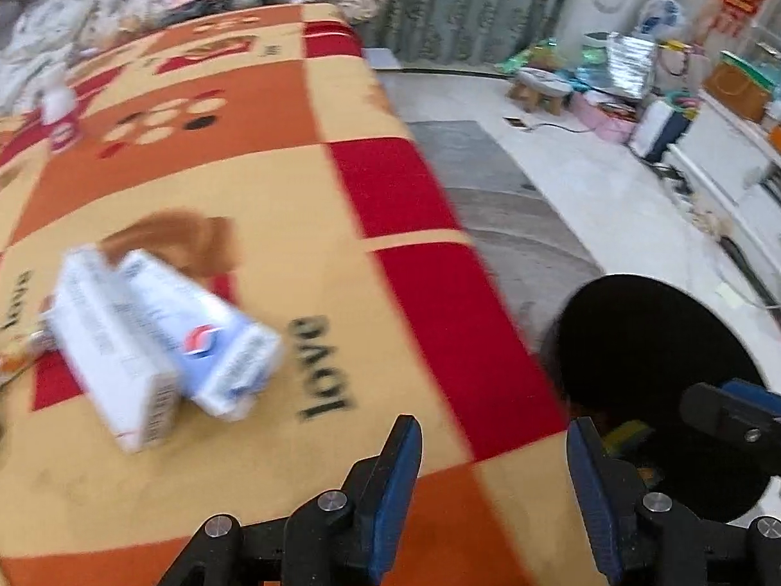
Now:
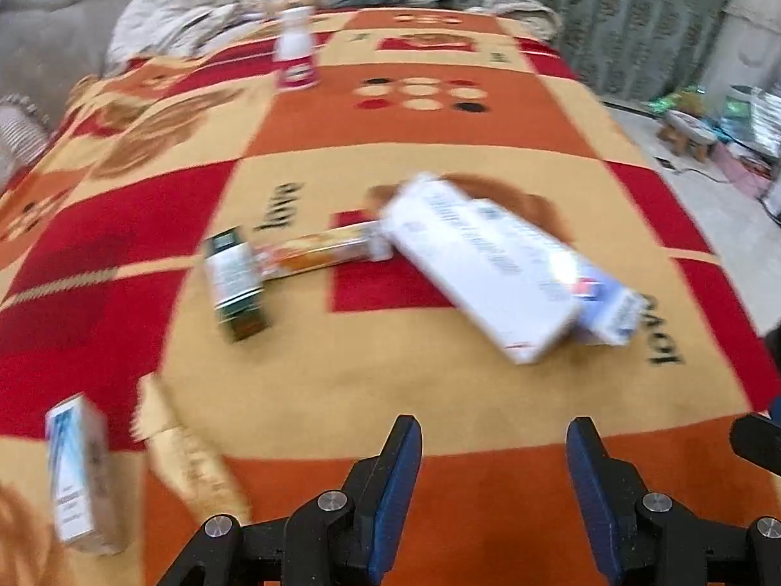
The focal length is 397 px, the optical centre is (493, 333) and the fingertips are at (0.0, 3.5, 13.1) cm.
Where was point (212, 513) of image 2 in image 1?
out of view
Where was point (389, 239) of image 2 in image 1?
[50, 329]
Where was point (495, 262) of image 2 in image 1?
[97, 341]
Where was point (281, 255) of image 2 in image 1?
[3, 360]
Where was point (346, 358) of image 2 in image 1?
[39, 458]
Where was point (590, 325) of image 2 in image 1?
[194, 393]
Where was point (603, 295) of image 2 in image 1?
[218, 345]
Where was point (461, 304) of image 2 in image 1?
[90, 390]
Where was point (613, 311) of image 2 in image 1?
[225, 365]
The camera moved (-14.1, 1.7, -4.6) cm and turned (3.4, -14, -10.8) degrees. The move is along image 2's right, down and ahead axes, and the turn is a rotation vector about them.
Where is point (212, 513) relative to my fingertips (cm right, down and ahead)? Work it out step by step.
In image 1: out of view, so can't triangulate
Estimated depth ≈ 12.1 cm
Right of the camera ≈ -11.6 cm
Down from the camera ≈ 7.4 cm
Offset = (right, down, depth) - fingertips = (-11.6, 7.4, 12.1) - (0.0, 3.5, 13.1) = (-11.6, 3.9, -1.0) cm
Would the fingertips close on that exact spot? no
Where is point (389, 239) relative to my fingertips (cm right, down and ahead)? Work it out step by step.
In image 1: (50, 329)
Lens distortion: too large to triangulate
Estimated depth ≈ 21.6 cm
Right of the camera ≈ -5.9 cm
Down from the camera ≈ -5.4 cm
Offset = (right, down, depth) - fingertips = (-5.9, -5.4, 21.6) - (0.0, 3.5, 13.1) = (-5.9, -8.9, 8.5) cm
Would the fingertips close on that exact spot? no
